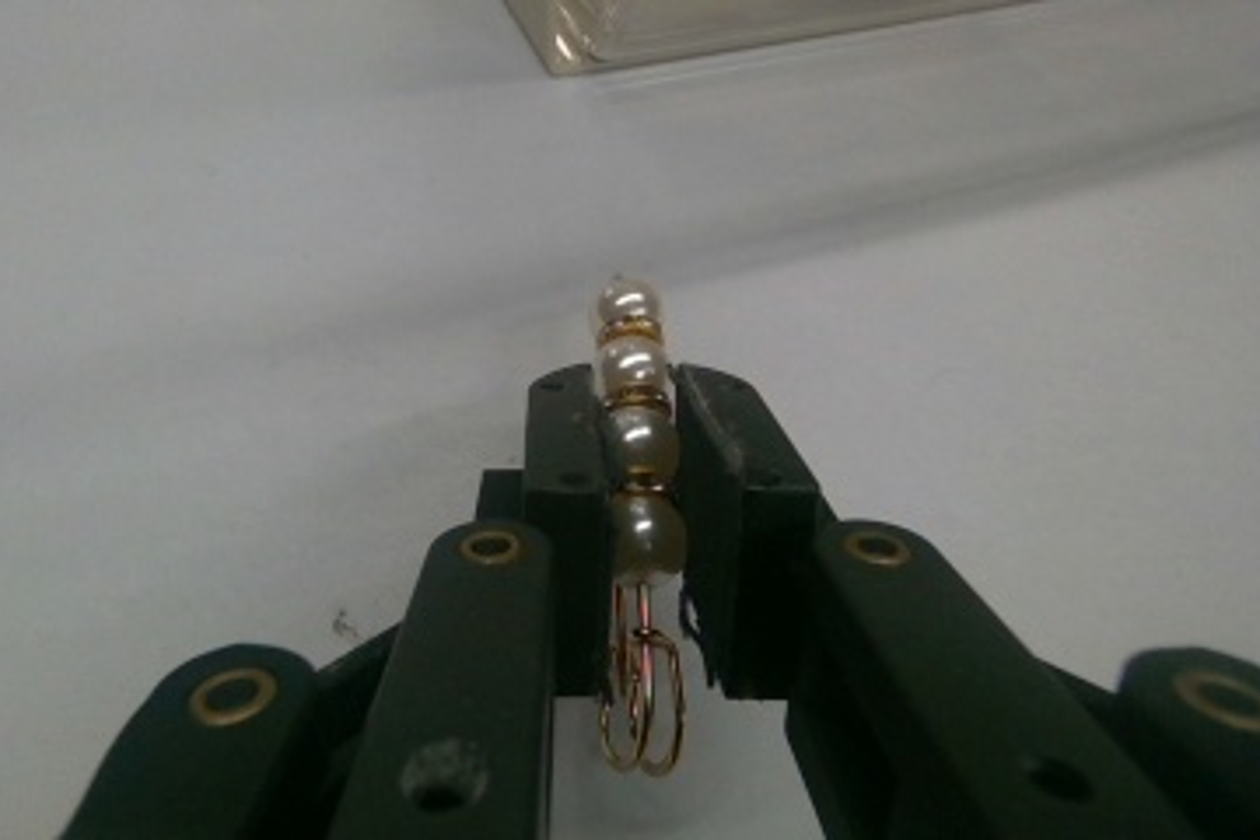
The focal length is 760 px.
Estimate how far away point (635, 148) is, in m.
0.176
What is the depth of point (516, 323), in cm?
14.5
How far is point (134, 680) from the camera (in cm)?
10.5
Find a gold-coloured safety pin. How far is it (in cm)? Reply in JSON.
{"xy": [631, 652], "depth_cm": 9.1}
